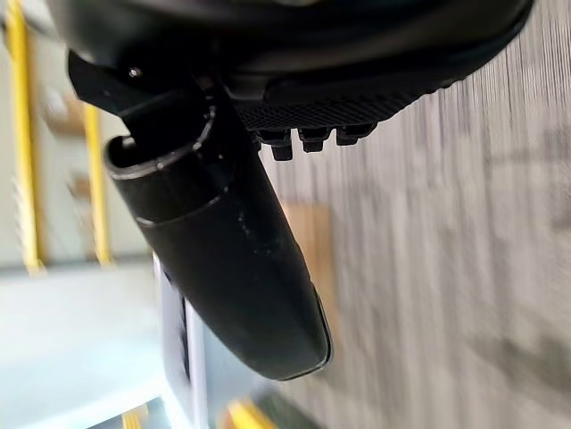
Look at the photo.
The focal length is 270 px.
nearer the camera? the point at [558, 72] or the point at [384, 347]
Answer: point at [558, 72]
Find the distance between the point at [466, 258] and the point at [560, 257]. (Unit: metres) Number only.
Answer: 0.143
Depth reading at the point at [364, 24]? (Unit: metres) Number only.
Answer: 0.045
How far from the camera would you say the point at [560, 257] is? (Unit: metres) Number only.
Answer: 0.447
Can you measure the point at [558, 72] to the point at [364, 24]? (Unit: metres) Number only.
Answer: 0.626
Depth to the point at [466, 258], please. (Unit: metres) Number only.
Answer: 0.561
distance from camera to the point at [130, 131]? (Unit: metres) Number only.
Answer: 0.058
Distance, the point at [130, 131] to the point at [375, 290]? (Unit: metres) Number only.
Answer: 0.773
